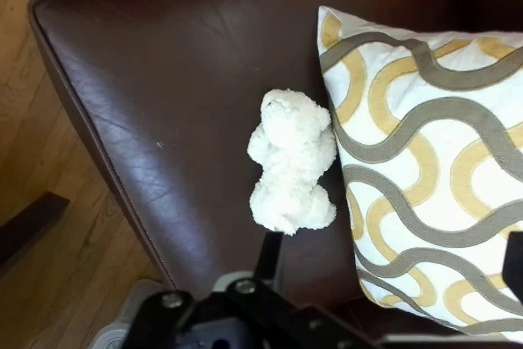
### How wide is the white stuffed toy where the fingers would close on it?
9.3 centimetres

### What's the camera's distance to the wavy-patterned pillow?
39.0 centimetres

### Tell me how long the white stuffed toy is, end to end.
16.5 centimetres

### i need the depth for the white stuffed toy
46.7 centimetres

